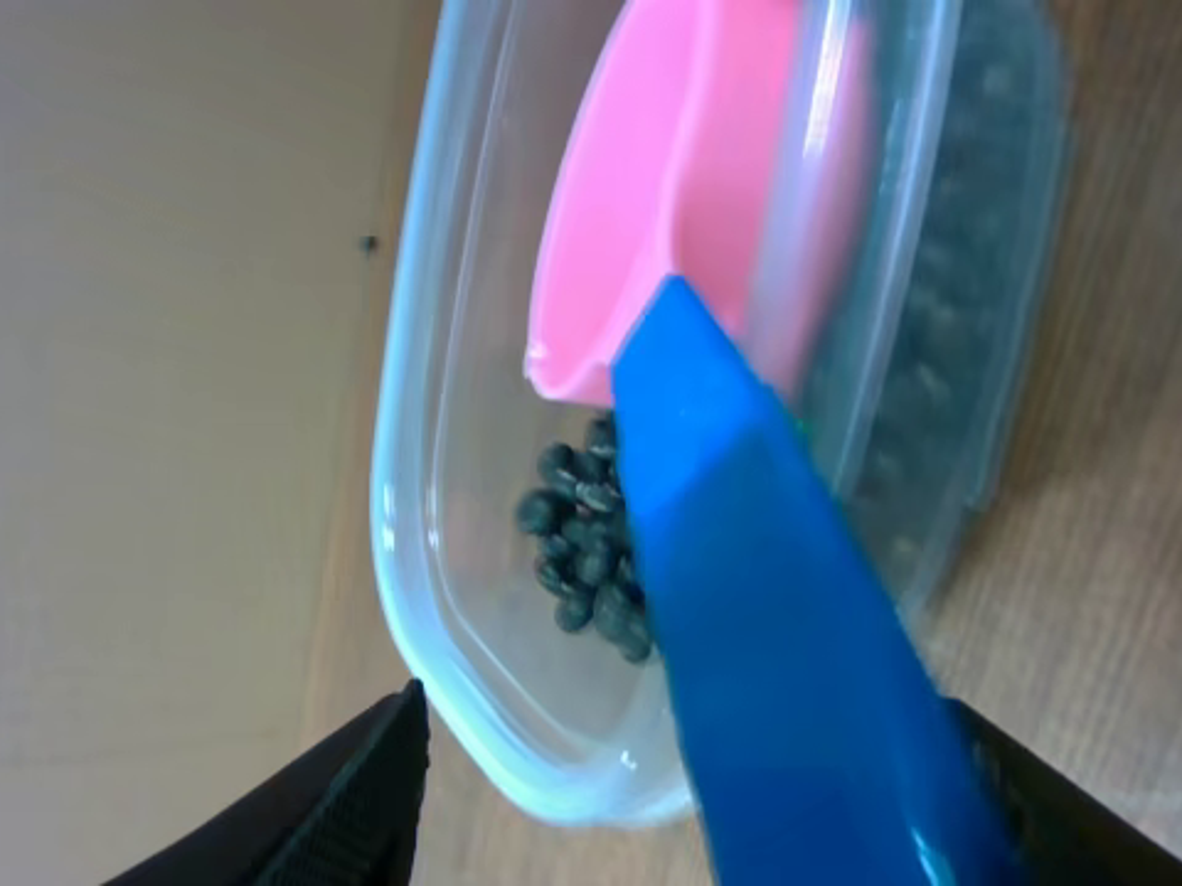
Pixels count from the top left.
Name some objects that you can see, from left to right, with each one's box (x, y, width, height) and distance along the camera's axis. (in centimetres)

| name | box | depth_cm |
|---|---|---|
| clear plastic container | [372, 0, 689, 827] | 11.6 |
| black bead | [515, 490, 54, 47] | 17.6 |
| pink plastic cup | [525, 0, 339, 406] | 9.7 |
| black bead | [537, 443, 42, 54] | 18.1 |
| black bead | [554, 598, 39, 37] | 15.8 |
| black bead | [574, 537, 44, 49] | 15.7 |
| black bead | [576, 482, 47, 32] | 16.6 |
| black bead | [593, 583, 40, 59] | 15.0 |

